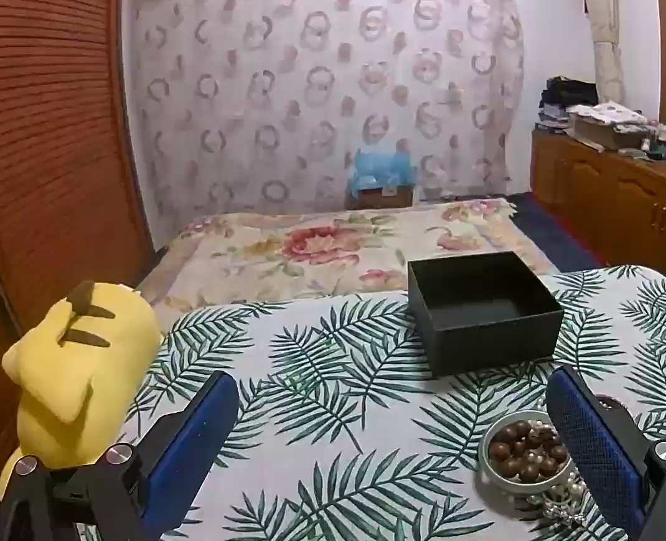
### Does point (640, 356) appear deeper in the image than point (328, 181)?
no

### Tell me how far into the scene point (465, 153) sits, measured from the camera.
2.10 metres

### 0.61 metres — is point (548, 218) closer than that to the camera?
no

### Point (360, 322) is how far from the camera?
0.42 metres

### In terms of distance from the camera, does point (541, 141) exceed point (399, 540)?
yes

